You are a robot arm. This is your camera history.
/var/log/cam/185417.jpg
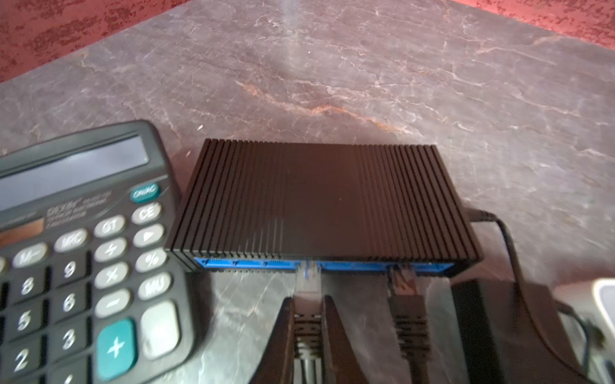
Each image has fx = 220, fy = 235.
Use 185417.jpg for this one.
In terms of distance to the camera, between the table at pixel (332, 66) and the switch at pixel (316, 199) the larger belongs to the table.
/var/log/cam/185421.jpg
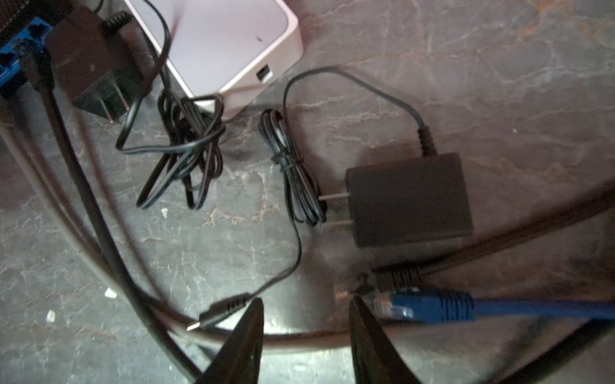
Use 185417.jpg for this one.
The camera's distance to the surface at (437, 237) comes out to 9.6 centimetres.
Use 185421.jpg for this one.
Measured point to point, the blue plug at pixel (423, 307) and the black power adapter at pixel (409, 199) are 5.1 centimetres apart.
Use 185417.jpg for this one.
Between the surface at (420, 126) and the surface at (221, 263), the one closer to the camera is the surface at (221, 263).
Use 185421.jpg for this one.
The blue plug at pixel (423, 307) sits 10.3 centimetres from the camera.
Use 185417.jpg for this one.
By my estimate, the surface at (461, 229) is 9.8 centimetres from the camera.
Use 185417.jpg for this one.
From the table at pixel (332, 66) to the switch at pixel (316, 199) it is 18.6 centimetres.
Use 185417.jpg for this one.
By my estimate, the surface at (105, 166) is 14.0 centimetres from the camera.
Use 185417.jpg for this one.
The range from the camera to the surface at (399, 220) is 10.1 centimetres.
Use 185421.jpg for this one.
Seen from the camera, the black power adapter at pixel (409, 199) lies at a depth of 9.5 centimetres.
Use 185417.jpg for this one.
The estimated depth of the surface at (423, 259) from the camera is 9.3 centimetres.
